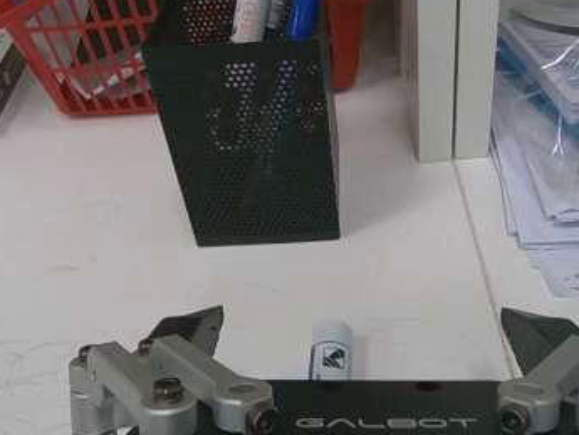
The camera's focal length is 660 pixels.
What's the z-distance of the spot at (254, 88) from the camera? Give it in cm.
26.8 cm
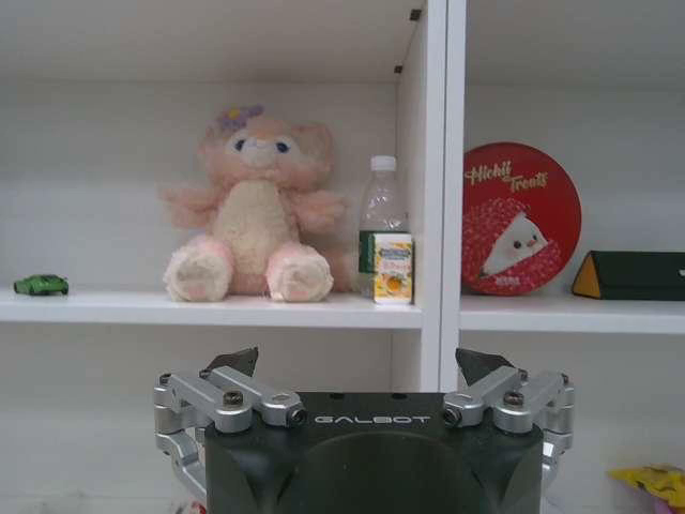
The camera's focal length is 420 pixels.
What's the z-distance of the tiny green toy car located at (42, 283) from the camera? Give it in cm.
49.1 cm
